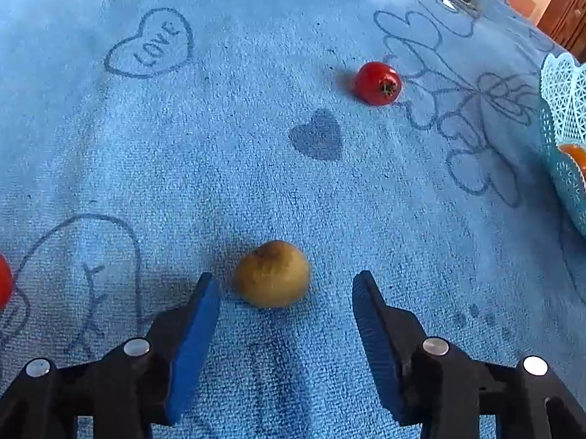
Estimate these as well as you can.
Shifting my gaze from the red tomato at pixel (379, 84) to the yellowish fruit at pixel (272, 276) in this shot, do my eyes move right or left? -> Left.
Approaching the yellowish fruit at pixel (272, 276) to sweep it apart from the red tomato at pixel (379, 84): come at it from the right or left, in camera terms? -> Right.
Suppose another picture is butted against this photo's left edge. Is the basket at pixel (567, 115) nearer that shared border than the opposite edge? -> No.
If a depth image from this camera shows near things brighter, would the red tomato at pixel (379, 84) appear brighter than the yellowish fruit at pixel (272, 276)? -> No.
